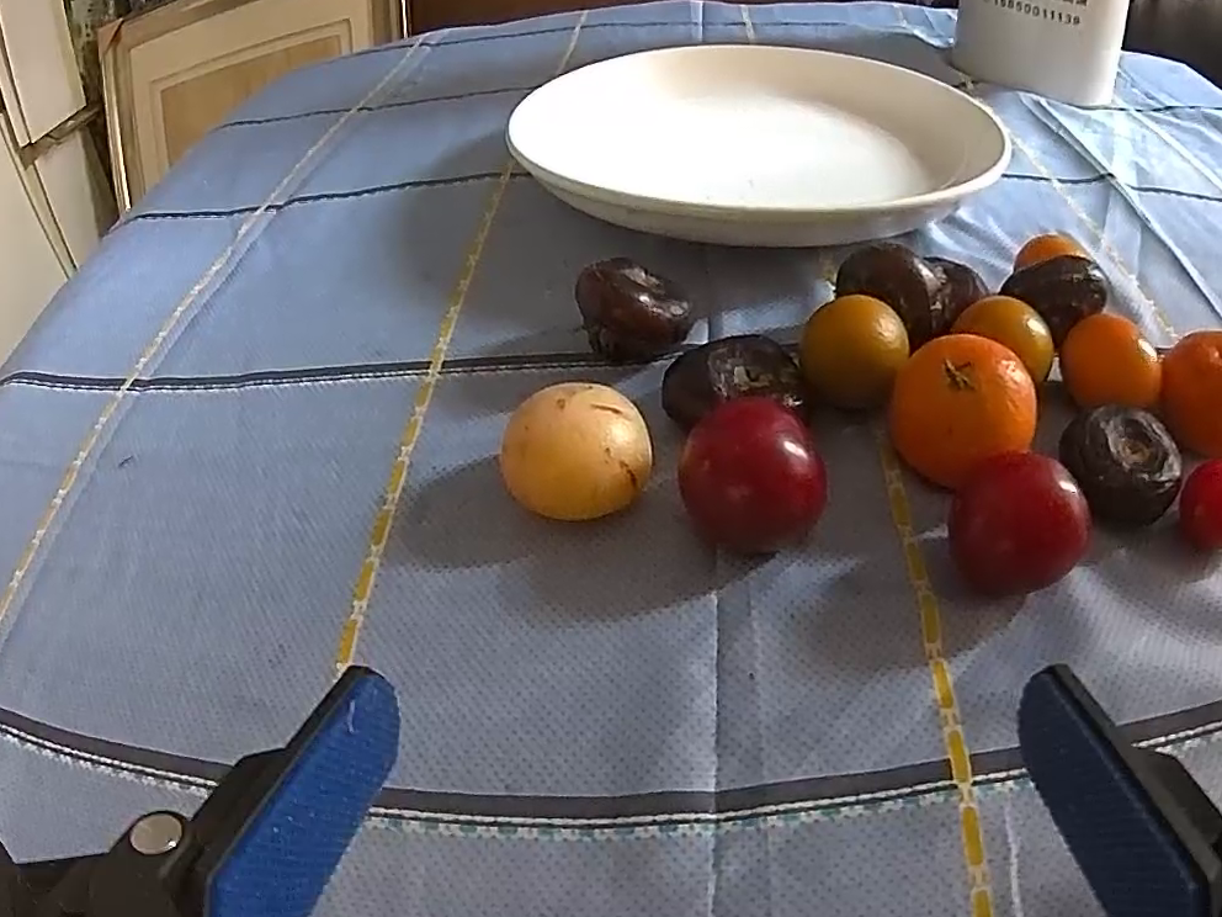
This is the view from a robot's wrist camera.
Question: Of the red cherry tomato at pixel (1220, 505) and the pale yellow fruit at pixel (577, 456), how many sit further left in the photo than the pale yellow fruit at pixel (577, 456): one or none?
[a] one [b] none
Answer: [b] none

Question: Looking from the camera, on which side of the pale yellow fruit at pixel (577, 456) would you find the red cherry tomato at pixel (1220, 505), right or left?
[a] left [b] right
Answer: [b] right

